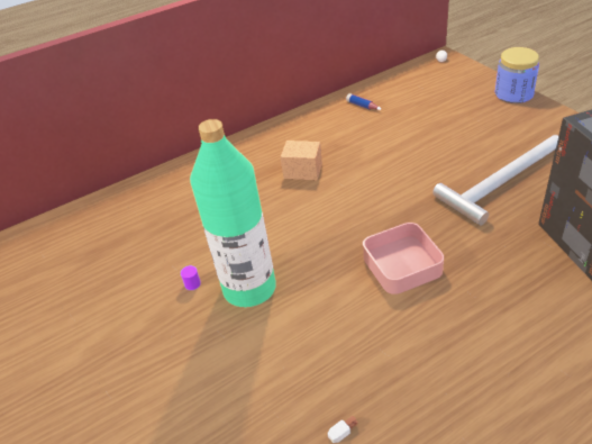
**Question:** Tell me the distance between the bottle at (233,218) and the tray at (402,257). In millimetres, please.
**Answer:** 317

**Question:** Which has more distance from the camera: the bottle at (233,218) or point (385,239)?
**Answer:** point (385,239)

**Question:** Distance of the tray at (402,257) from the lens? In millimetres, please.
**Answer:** 992

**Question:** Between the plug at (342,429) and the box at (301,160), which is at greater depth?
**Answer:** box

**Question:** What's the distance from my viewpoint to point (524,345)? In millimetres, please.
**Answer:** 842

